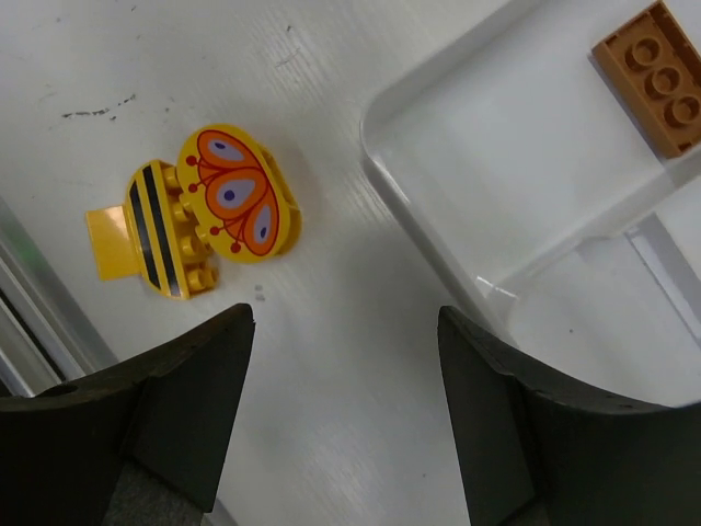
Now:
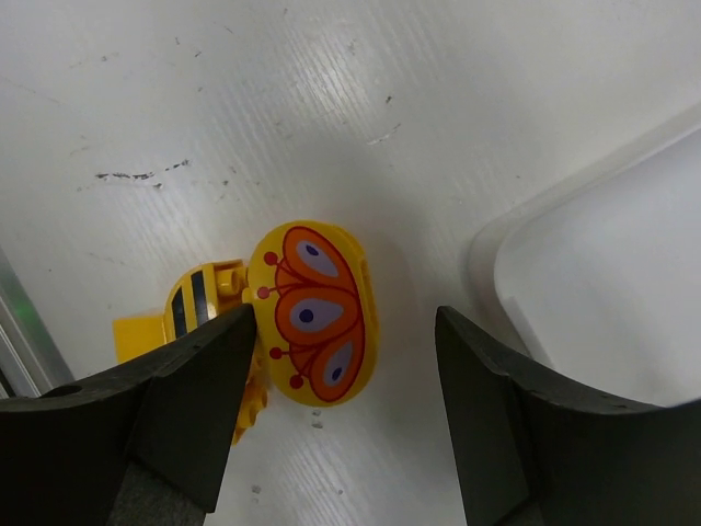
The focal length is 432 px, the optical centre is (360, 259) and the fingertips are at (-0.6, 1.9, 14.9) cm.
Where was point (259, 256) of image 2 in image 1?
[182, 161]
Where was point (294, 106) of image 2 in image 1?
[215, 42]
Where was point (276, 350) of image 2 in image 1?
[214, 228]
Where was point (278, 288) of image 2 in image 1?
[203, 181]
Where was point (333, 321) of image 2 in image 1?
[250, 193]
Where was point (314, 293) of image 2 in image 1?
[230, 176]
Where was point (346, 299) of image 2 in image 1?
[255, 174]
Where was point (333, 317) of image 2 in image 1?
[249, 190]
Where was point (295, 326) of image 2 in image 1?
[223, 205]
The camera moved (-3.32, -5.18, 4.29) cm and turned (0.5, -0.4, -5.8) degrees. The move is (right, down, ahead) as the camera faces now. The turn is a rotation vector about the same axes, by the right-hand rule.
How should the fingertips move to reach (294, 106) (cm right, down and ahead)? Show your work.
Match in image 1: (215, 42)
Lens distortion: small
Corrected for the turn = (215, 42) rotated by (-0.5, 0.4, 5.8) degrees = (241, 34)
Disparity in y = 34 - 106 = -72 px
Pixels from centre = 34 - 259 = -225 px
Depth = (focal length * move down - pixels from centre * move ahead) / disparity = (432 * (-5.18) - (-225) * 4.29) / (-72) = (-2237.76 - (-965.25)) / (-72) = -1272.51 / (-72) = 17.7 cm
Right of the camera = (x - centre x) * depth / focal length = (294 - 360) * 17.7 / 432 = -2.7 cm
Down from the camera = (y - centre y) * depth / focal length = (106 - 259) * 17.7 / 432 = -6.3 cm
From the fingertips = (right, down, depth) - fingertips = (-2.7, -6.3, 17.7) - (-0.6, 1.9, 14.9) = (-2.1, -8.2, 2.8) cm
Would closing now pinch that exact spot? no
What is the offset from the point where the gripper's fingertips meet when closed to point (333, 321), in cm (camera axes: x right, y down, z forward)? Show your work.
Match in image 1: (250, 193)
Lens distortion: small
Corrected for the turn = (250, 193) rotated by (-0.5, 0.4, 5.8) degrees = (260, 186)
Disparity in y = 186 - 321 = -135 px
Pixels from centre = 186 - 259 = -73 px
Depth = (focal length * move down - pixels from centre * move ahead) / disparity = (432 * (-5.18) - (-73) * 4.29) / (-135) = (-2237.76 - (-313.17)) / (-135) = -1924.59 / (-135) = 14.3 cm
Right of the camera = (x - centre x) * depth / focal length = (333 - 360) * 14.3 / 432 = -0.9 cm
Down from the camera = (y - centre y) * depth / focal length = (321 - 259) * 14.3 / 432 = 2.1 cm
From the fingertips = (right, down, depth) - fingertips = (-0.9, 2.1, 14.3) - (-0.6, 1.9, 14.9) = (-0.3, 0.2, -0.6) cm
Would closing now pinch that exact spot? yes
